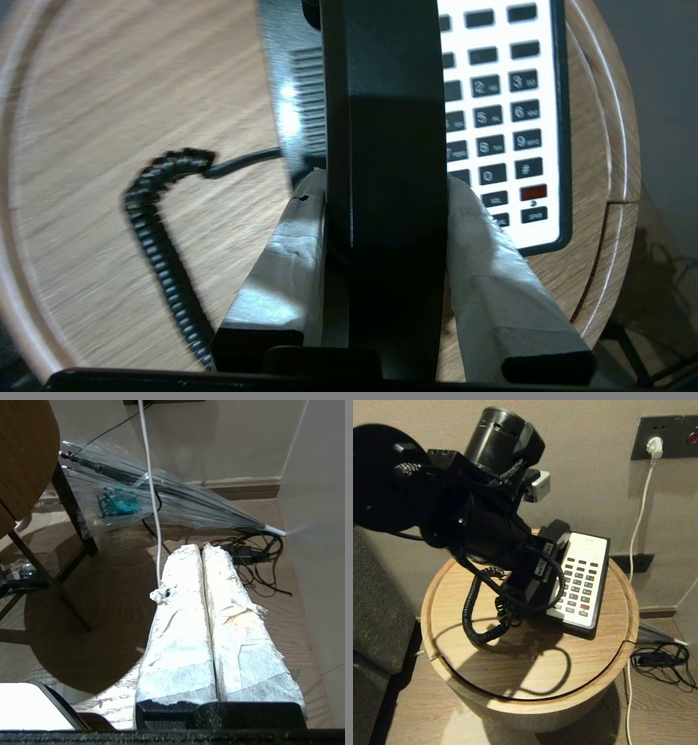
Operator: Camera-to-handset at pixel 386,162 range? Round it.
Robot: Its depth is about 12 cm.
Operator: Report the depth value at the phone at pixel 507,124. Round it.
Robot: Roughly 18 cm from the viewpoint.
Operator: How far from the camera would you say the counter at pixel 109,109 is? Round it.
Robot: The camera is 21 cm from the counter at pixel 109,109.
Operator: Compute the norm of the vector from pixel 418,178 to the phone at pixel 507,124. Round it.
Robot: About 9 cm apart.
